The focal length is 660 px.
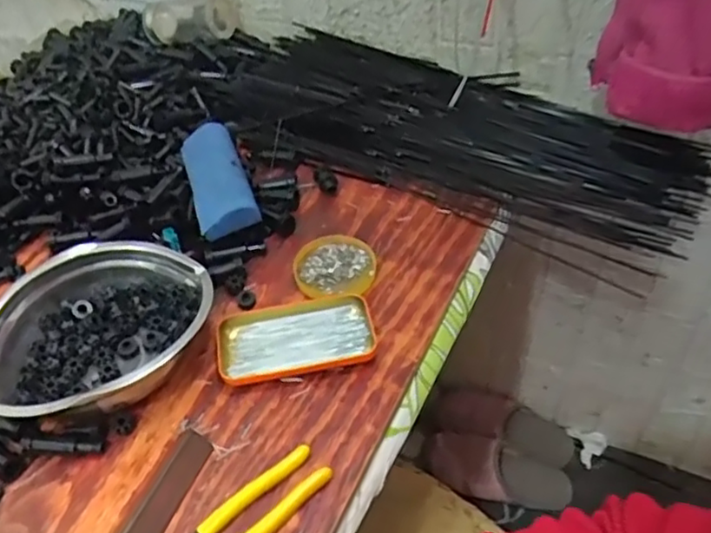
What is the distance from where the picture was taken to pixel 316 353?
61.4cm

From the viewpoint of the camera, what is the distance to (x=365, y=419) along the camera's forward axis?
1.859 feet

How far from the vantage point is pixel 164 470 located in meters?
0.529

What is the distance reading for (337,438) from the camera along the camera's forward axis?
0.556 metres

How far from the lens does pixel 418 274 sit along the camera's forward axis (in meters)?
0.694

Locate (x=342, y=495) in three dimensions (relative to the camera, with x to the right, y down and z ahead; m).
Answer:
(-0.010, 0.180, 0.519)

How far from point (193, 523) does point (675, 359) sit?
0.949 metres

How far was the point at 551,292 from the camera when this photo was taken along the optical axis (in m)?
1.182

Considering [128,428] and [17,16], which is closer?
[128,428]

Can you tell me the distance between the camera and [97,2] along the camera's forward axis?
1153 millimetres

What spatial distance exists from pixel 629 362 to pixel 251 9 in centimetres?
90.3

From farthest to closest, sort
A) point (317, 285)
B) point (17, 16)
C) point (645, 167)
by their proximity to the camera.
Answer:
1. point (17, 16)
2. point (645, 167)
3. point (317, 285)

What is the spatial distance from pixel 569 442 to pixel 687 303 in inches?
19.07

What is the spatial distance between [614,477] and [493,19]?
0.977 m

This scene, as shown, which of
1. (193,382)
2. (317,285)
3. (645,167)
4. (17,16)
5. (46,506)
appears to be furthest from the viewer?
(17,16)

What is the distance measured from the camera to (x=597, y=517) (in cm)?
36.7

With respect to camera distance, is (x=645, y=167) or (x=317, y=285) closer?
(x=317, y=285)

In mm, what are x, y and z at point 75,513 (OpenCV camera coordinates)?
(-223, 197, 515)

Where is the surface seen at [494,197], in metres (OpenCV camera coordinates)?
(0.161, -0.080, 0.773)

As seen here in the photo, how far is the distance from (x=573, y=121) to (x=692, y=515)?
25.02 inches

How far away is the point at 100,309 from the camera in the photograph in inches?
25.35

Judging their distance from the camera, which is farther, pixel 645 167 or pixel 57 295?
pixel 645 167

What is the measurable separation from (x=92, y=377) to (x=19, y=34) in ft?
3.358
